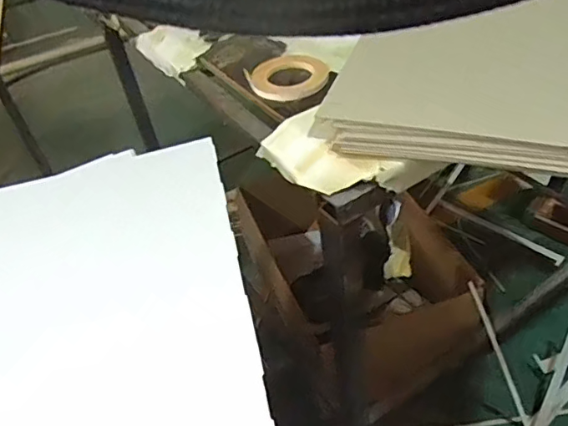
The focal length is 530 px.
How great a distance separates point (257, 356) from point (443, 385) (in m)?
1.03

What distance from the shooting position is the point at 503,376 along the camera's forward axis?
1301 mm

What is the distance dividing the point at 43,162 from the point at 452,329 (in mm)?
1504

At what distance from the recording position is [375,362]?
136.6 centimetres

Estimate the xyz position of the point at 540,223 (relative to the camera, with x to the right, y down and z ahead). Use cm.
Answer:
(87.6, 3.6, 180.1)

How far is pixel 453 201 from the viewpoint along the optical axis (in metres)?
1.96

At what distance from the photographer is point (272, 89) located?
32.59 inches

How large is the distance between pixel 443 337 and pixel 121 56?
3.722ft

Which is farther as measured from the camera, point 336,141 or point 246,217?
point 246,217

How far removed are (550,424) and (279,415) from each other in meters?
0.69

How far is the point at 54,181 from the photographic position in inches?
30.88

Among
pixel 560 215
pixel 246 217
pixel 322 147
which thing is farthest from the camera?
pixel 560 215

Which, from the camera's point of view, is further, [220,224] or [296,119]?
[296,119]

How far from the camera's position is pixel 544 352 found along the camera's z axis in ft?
4.65

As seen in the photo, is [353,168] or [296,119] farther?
[296,119]

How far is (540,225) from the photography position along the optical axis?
180.7 cm

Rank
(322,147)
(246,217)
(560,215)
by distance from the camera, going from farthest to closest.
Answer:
(560,215) > (246,217) > (322,147)

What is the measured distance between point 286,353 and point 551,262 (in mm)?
950

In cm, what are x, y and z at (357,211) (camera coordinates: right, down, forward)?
(9.6, -0.2, 68.7)

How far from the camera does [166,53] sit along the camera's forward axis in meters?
1.02

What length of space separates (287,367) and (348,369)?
0.529 ft

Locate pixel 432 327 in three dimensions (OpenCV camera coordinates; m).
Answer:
(0.365, 0.283, 1.296)

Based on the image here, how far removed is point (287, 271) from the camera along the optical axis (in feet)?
5.82
